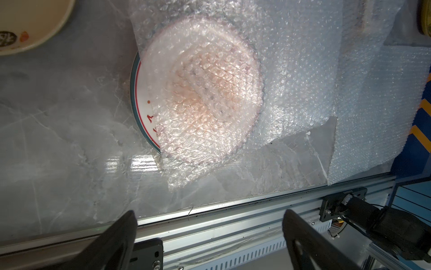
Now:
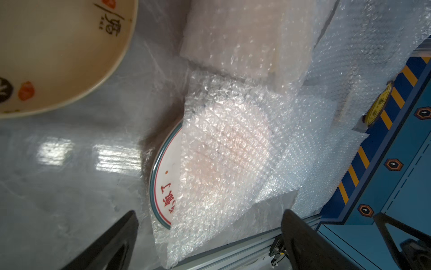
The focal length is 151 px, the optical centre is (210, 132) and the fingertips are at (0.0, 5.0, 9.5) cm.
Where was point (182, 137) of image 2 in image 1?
[145, 67]
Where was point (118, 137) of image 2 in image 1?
[101, 75]
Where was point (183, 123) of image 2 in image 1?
[140, 53]
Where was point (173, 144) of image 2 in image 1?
[141, 75]
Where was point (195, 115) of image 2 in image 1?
[148, 42]
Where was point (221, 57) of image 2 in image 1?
out of view
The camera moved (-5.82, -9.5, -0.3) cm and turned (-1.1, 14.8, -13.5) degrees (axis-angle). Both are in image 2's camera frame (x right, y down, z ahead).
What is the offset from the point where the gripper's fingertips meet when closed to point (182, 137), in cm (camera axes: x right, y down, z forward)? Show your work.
Match in image 1: (145, 67)
Lens distortion: small
Without the rotation = (145, 67) rotated by (1.1, -14.8, 13.5) degrees = (113, 33)
Disparity in y = 33 - 137 = -104 px
Pixels from centre = 33 - 132 = -99 px
Depth = (focal length · move down - pixels from centre · move ahead) / disparity = (151 · (-9.5) - (-99) · (-0.3)) / (-104) = (-1434.5 - 29.7) / (-104) = -1464.2 / (-104) = 14.1 cm
Right of the camera = (x - centre x) · depth / focal length = (182 - 210) · 14.1 / 151 = -2.6 cm
Down from the camera = (y - centre y) · depth / focal length = (137 - 132) · 14.1 / 151 = 0.5 cm
From the fingertips = (right, down, depth) - fingertips = (-2.6, 0.5, 14.1) - (0.0, 5.0, 9.5) = (-2.6, -4.5, 4.6) cm
Is that point where the fingertips would close? no
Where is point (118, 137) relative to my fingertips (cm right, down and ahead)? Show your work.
Match in image 1: (101, 75)
Lens distortion: small
Without the rotation = (101, 75) rotated by (1.1, -14.8, 13.5) degrees = (49, 21)
Disparity in y = 21 - 137 = -116 px
Pixels from centre = 21 - 132 = -111 px
Depth = (focal length · move down - pixels from centre · move ahead) / disparity = (151 · (-9.5) - (-111) · (-0.3)) / (-116) = (-1434.5 - 33.3) / (-116) = -1467.8 / (-116) = 12.7 cm
Right of the camera = (x - centre x) · depth / focal length = (118 - 210) · 12.7 / 151 = -7.7 cm
Down from the camera = (y - centre y) · depth / focal length = (137 - 132) · 12.7 / 151 = 0.4 cm
From the fingertips = (right, down, depth) - fingertips = (-7.7, 0.4, 12.7) - (0.0, 5.0, 9.5) = (-7.7, -4.6, 3.2) cm
Is that point where the fingertips would close? no
